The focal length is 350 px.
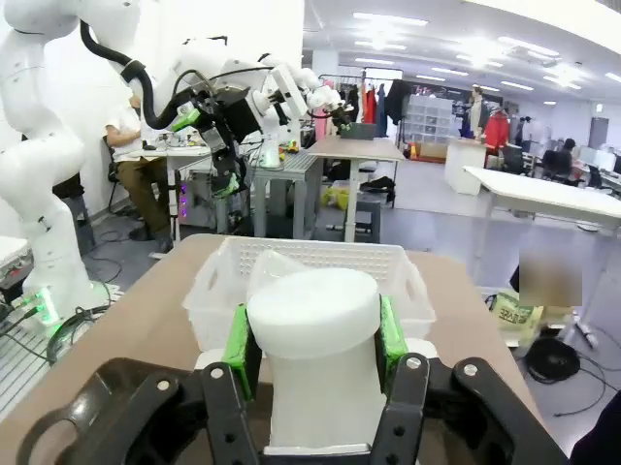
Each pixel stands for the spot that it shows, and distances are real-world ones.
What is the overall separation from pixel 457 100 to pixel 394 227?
334.7cm

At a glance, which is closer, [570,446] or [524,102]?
[570,446]

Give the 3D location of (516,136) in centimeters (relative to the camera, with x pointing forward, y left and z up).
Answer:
(530.5, -363.4, 187.7)

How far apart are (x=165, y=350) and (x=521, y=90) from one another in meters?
6.834

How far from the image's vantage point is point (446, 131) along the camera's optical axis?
5.474m

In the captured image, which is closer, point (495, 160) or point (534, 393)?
point (534, 393)

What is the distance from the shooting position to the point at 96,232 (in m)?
3.021

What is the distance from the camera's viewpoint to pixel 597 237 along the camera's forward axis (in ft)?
11.432

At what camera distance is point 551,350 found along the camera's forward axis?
1.526 metres

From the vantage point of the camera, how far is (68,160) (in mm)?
585

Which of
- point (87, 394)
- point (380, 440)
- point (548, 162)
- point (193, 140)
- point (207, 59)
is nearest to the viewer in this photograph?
point (380, 440)

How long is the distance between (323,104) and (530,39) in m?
3.509

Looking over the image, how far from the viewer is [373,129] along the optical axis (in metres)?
2.932

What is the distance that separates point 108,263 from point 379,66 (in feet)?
17.424

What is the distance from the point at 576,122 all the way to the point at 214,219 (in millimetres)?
6326

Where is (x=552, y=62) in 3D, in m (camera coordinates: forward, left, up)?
(4.018, -3.738, 2.787)

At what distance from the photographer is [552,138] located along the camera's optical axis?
516.0cm

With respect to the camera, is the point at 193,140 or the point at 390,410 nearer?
the point at 390,410

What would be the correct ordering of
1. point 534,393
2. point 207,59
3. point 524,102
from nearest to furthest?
point 207,59 → point 534,393 → point 524,102

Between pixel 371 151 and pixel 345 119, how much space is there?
0.584 m

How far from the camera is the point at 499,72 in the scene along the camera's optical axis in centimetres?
506.2

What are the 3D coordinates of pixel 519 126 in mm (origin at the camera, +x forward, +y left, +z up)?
(5210, -3662, 2036)

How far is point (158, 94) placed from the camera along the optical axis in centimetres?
51.9
